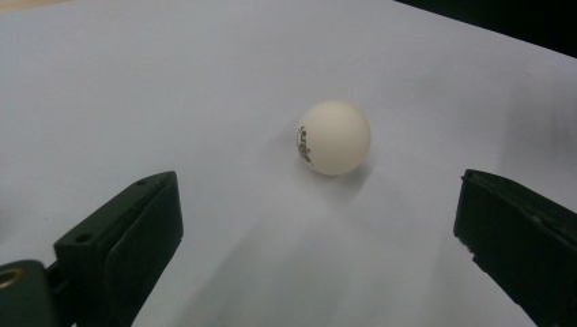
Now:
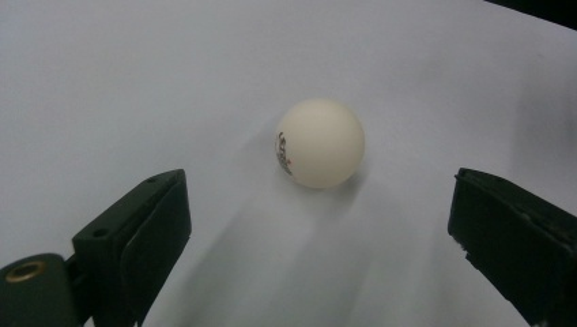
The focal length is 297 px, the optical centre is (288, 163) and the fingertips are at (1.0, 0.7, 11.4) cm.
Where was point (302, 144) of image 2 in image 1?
[319, 137]
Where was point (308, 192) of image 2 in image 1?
[322, 179]
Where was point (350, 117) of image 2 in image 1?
[359, 116]
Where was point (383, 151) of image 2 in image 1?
[387, 150]
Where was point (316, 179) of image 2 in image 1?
[330, 165]
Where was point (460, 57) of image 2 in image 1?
[456, 74]
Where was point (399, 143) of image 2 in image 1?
[401, 144]
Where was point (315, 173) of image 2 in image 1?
[329, 160]
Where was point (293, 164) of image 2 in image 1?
[312, 152]
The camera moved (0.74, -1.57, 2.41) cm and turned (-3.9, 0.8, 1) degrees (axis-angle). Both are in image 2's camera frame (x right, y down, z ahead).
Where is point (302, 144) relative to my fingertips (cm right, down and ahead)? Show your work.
Same point in image 1: (319, 137)
Lens distortion: small
Corrected for the turn = (319, 137) rotated by (3.9, -0.8, -1) degrees = (314, 116)
Shift in y = 116 - 144 = -28 px
Pixels from centre = 116 - 163 = -47 px
Depth = (focal length * move down - pixels from centre * move ahead) / shift = (297 * (-1.57) - (-47) * 2.41) / (-28) = (-466.29 - (-113.27)) / (-28) = -353.02 / (-28) = 12.6 cm
Right of the camera = (x - centre x) * depth / focal length = (302 - 288) * 12.6 / 297 = 0.6 cm
Down from the camera = (y - centre y) * depth / focal length = (144 - 163) * 12.6 / 297 = -0.8 cm
Offset = (right, down, depth) - fingertips = (0.6, -0.8, 12.6) - (1.0, 0.7, 11.4) = (-0.4, -1.5, 1.2) cm
If I closed now, would that point be between the fingertips? no
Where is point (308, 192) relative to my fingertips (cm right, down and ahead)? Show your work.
Same point in image 1: (322, 179)
Lens distortion: small
Corrected for the turn = (322, 179) rotated by (3.9, -0.8, -1) degrees = (318, 158)
Shift in y = 158 - 192 = -34 px
Pixels from centre = 158 - 163 = -5 px
Depth = (focal length * move down - pixels from centre * move ahead) / shift = (297 * (-1.57) - (-5) * 2.41) / (-34) = (-466.29 - (-12.05)) / (-34) = -454.24 / (-34) = 13.4 cm
Right of the camera = (x - centre x) * depth / focal length = (308 - 288) * 13.4 / 297 = 0.9 cm
Down from the camera = (y - centre y) * depth / focal length = (192 - 163) * 13.4 / 297 = 1.3 cm
Offset = (right, down, depth) - fingertips = (0.9, 1.3, 13.4) - (1.0, 0.7, 11.4) = (-0.1, 0.6, 2.0) cm
If I closed now, would that point be between the fingertips? no
